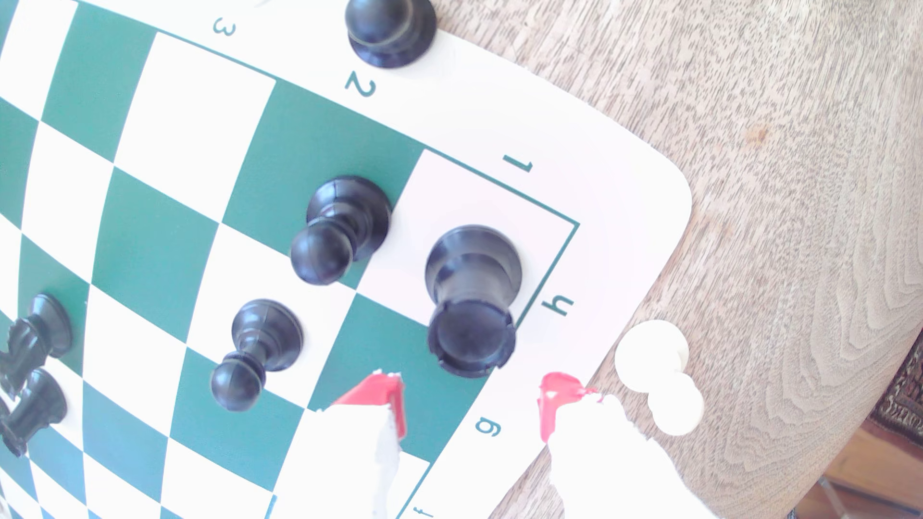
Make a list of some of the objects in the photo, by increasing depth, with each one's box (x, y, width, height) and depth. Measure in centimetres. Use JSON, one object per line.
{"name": "black chess pawn", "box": [425, 225, 97, 153], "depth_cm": 11.3}
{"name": "white chess pawn", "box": [648, 372, 56, 64], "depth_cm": 11.6}
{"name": "black chess pawn", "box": [290, 175, 101, 110], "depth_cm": 11.8}
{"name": "green white chessboard mat", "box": [0, 0, 691, 519], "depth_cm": 12.3}
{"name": "black chess pawn", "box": [0, 293, 72, 106], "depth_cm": 12.7}
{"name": "black chess pawn", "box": [211, 299, 92, 112], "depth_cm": 12.9}
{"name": "white chess pawn", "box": [613, 320, 76, 73], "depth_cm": 13.5}

